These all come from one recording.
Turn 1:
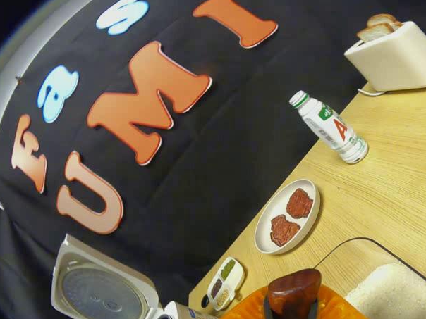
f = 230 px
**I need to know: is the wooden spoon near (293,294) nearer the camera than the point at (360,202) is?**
Yes.

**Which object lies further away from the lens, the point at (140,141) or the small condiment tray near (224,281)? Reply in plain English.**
Comparing the small condiment tray near (224,281) and the point at (140,141), the more distant object is the point at (140,141).

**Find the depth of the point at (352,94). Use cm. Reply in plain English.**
The point at (352,94) is at a depth of 64.5 cm.

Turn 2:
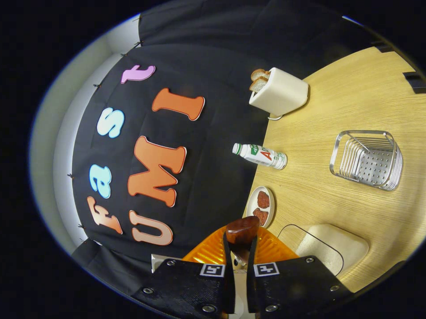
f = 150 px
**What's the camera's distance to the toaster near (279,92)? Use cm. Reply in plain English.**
The image puts the toaster near (279,92) at a depth of 36.0 cm.

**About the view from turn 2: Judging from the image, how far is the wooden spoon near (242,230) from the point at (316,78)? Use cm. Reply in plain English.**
The straight-line distance between the wooden spoon near (242,230) and the point at (316,78) is 55.2 cm.

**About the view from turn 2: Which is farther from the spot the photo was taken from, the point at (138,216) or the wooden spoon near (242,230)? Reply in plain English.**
From the camera's viewpoint, the farther of the point at (138,216) and the wooden spoon near (242,230) is the point at (138,216).

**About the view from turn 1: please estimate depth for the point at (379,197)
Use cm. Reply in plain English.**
Looking through the camera, the point at (379,197) is about 27.4 cm away.

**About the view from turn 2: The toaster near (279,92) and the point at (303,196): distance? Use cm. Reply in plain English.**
The toaster near (279,92) and the point at (303,196) are 36.2 cm apart.

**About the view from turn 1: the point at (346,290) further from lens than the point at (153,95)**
No.

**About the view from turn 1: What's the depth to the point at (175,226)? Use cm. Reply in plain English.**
The distance between the camera and the point at (175,226) comes out to 79.6 cm.

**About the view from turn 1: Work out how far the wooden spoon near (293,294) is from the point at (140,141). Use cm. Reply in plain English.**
In the real scene, the wooden spoon near (293,294) and the point at (140,141) are separated by 71.6 cm, point to point.

